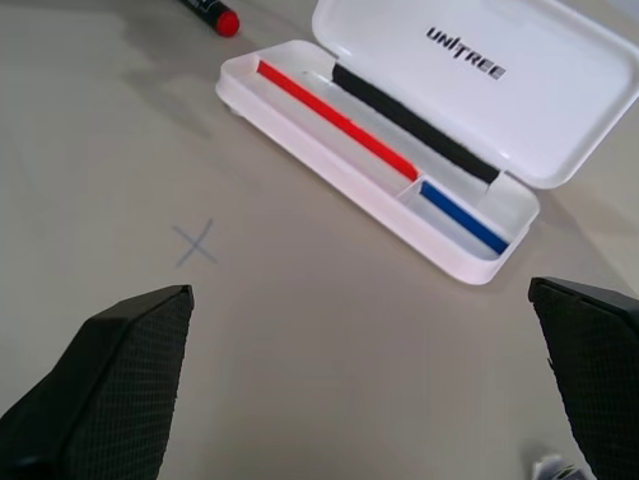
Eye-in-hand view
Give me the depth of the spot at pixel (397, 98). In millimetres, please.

330 mm

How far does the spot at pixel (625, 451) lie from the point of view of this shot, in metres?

0.071 m

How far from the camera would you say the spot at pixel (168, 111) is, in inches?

11.6 in

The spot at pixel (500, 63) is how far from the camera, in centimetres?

28.5 cm

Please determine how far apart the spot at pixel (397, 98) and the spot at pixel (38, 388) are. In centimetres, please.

30.1 cm

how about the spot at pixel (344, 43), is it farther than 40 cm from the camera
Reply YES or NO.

NO

